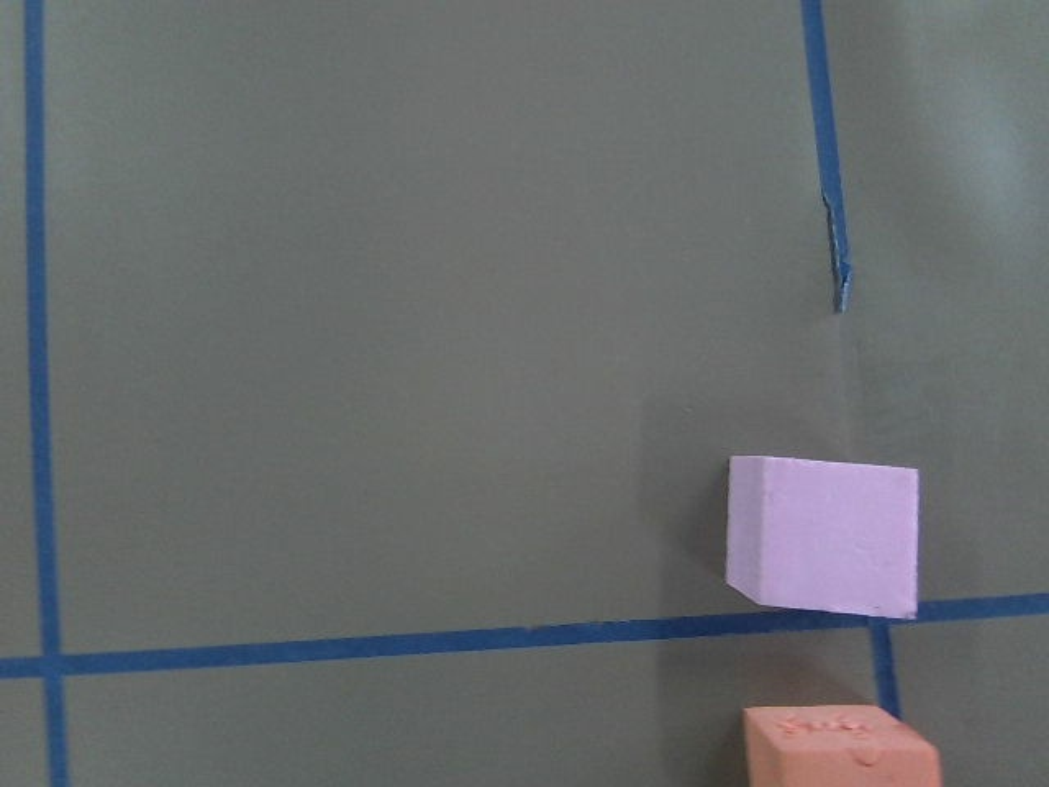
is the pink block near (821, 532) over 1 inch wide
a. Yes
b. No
a.
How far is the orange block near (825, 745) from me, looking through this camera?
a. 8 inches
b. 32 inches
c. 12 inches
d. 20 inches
c.
